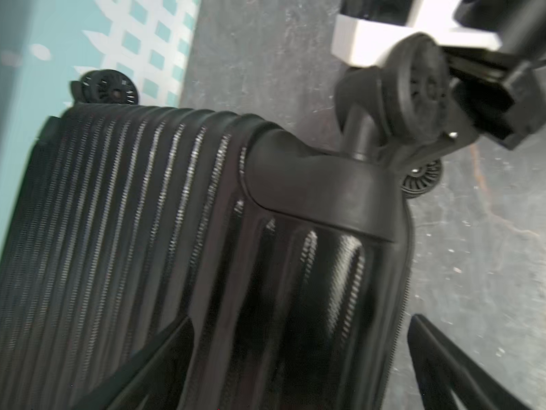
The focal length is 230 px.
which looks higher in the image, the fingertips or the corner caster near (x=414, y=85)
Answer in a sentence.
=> The corner caster near (x=414, y=85) is higher in the image.
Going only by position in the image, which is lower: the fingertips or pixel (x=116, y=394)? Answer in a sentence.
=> In the image, pixel (x=116, y=394) appears lower than the fingertips.
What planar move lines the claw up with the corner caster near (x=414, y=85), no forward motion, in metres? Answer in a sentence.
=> To point right at the corner caster near (x=414, y=85), I need to shift 0.055 m right and 0.084 m up.
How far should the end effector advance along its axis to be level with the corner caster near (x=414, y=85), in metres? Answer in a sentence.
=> Along where the gripper points, the separation between its tips and the corner caster near (x=414, y=85) is 0.058 m.
